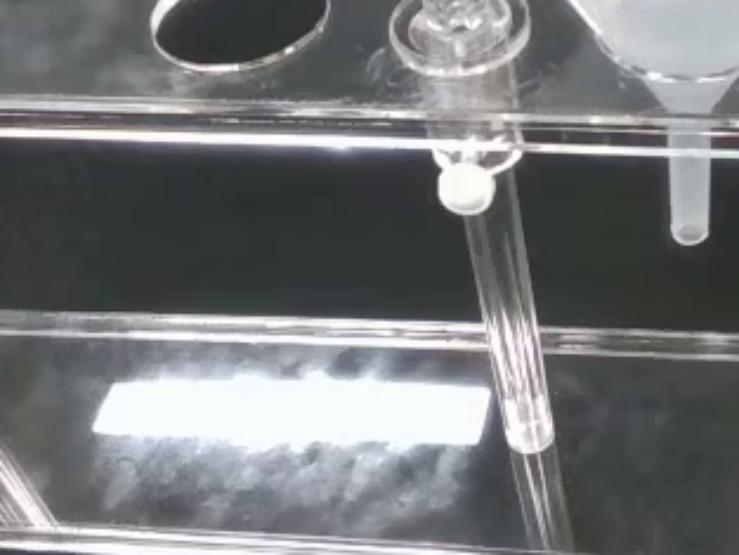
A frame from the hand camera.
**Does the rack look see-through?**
Yes, it looks like clear plastic.

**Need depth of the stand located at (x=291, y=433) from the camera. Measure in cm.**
49.8 cm

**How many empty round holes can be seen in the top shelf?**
One

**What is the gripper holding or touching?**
No gripper is visible

